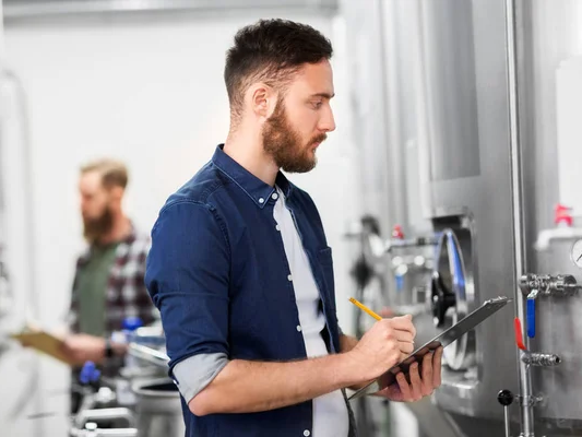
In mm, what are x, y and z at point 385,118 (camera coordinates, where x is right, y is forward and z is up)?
(290, 2613, 305)

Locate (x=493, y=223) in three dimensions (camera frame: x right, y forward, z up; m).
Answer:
(0.39, 1.63, -0.01)

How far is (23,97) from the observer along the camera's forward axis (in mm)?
4796

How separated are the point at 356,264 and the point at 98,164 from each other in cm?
116

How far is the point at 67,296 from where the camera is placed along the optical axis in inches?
197

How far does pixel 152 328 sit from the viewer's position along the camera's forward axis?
2.82 metres

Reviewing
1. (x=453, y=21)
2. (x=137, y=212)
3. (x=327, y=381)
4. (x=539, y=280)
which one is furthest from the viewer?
(x=137, y=212)

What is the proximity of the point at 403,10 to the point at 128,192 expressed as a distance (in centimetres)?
298

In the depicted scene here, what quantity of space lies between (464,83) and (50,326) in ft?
12.4

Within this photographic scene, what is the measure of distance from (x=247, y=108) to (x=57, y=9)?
3.73m

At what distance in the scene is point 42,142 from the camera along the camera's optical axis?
16.3 feet

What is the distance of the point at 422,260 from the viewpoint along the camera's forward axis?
231 centimetres

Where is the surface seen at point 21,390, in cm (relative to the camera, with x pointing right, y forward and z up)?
(-157, 497, -100)

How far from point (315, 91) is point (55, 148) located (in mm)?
3931

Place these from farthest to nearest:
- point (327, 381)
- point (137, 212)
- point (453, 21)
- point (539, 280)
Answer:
point (137, 212) > point (453, 21) > point (539, 280) > point (327, 381)

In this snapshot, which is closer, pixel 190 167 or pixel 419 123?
pixel 419 123

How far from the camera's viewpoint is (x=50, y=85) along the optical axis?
5.00m

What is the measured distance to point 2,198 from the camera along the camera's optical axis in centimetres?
443

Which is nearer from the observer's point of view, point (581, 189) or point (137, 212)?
point (581, 189)

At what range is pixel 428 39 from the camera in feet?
6.38

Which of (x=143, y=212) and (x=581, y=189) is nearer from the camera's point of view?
(x=581, y=189)

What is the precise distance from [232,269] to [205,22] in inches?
158

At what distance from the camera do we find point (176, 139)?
5.01 meters
